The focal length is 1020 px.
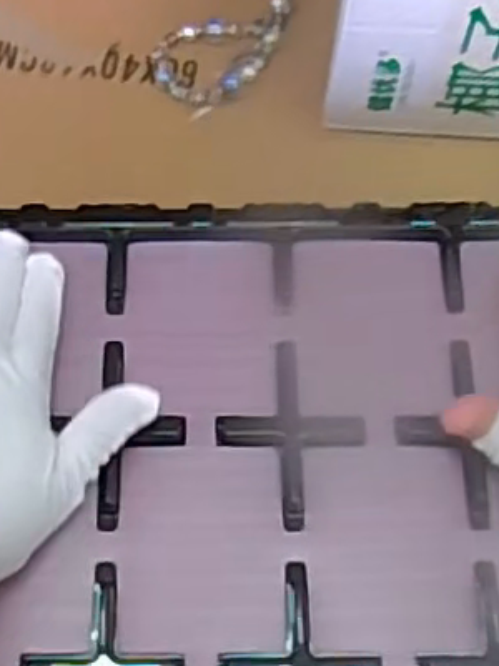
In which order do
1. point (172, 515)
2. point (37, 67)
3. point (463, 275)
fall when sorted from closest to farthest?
point (172, 515)
point (463, 275)
point (37, 67)

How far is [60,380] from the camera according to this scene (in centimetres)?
47.2

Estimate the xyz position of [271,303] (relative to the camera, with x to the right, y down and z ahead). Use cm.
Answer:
(1.1, -1.4, 49.9)

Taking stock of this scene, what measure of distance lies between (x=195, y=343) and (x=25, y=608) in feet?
0.472

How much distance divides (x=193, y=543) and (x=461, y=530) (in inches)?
4.67

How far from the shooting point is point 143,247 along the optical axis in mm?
500

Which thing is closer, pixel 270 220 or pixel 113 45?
pixel 270 220

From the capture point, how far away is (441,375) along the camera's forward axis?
486mm

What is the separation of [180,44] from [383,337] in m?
0.235

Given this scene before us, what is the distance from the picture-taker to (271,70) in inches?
23.77

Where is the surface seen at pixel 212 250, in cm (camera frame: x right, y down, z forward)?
(-1.9, -4.1, 50.4)

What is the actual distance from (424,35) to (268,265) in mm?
142

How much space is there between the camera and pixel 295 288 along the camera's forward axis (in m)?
0.501

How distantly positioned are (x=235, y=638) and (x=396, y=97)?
0.983 ft

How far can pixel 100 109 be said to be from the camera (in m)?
0.585

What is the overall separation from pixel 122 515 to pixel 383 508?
4.59 inches

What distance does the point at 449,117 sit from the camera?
57.9cm

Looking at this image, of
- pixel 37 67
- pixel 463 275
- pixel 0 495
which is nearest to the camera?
pixel 0 495

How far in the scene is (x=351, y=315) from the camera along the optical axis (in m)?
0.496

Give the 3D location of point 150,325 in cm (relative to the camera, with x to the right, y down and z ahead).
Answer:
(-4.8, -0.4, 49.1)

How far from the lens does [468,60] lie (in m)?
0.535

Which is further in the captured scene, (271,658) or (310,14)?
(310,14)

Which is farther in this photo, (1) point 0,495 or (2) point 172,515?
(2) point 172,515
